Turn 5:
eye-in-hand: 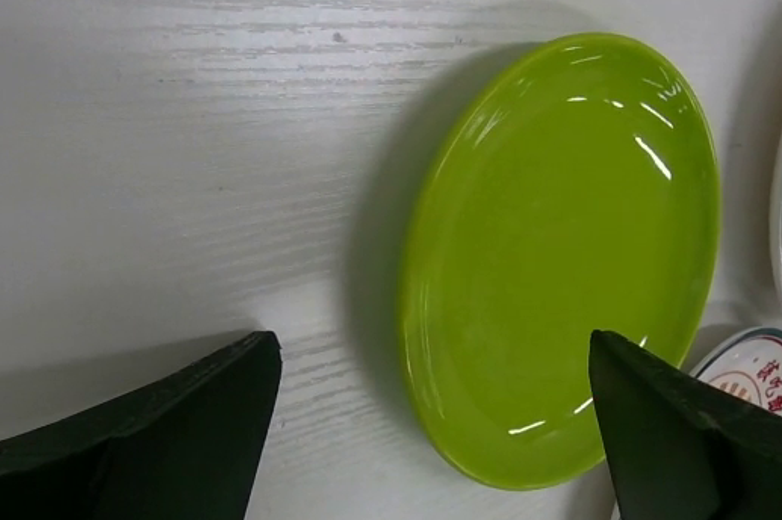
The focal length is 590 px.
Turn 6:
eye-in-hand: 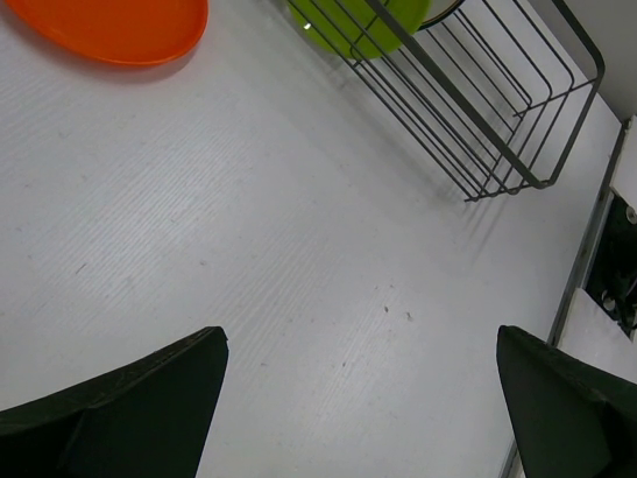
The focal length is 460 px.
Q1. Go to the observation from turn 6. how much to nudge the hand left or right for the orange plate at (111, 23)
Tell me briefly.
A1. It's 19.9 centimetres to the left.

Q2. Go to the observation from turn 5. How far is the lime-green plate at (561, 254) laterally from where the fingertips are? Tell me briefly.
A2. Close to 4.3 centimetres to the right.

